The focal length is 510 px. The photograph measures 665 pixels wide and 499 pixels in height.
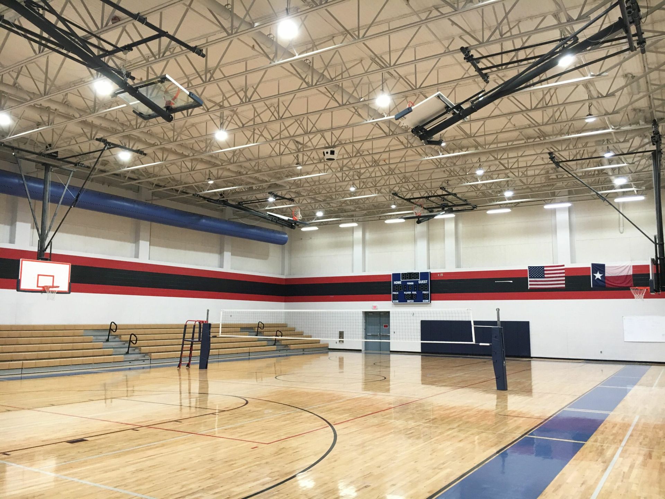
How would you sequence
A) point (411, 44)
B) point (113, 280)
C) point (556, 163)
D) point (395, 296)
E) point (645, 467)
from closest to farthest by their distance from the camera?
point (645, 467) < point (411, 44) < point (556, 163) < point (113, 280) < point (395, 296)

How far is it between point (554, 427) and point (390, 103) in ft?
33.1

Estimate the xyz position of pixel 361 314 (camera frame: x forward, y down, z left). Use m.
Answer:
(29.69, 3.80, -1.70)

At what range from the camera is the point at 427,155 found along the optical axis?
1953cm

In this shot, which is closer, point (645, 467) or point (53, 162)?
point (645, 467)

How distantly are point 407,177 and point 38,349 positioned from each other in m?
15.5

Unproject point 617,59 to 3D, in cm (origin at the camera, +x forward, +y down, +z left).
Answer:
(1273, -475, -711)

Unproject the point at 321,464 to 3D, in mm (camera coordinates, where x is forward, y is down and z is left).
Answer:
(6105, 2578, 127)

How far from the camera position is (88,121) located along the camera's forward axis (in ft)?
55.4

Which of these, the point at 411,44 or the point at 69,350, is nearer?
the point at 411,44

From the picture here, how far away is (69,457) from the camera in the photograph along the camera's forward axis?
250 inches

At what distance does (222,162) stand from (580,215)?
17.0 meters

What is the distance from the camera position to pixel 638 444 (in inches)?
286

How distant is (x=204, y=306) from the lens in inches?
1048

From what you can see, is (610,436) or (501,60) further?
(501,60)

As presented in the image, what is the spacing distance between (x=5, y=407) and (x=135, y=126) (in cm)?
966

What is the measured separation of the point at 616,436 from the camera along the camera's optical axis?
307 inches

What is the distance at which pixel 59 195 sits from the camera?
19.0 m

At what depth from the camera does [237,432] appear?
7883mm

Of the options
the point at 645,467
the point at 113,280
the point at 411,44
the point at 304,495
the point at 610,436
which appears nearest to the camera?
the point at 304,495

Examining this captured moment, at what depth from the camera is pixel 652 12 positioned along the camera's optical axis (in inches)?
385

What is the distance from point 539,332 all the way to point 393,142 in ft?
40.8

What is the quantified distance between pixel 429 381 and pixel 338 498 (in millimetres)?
10676
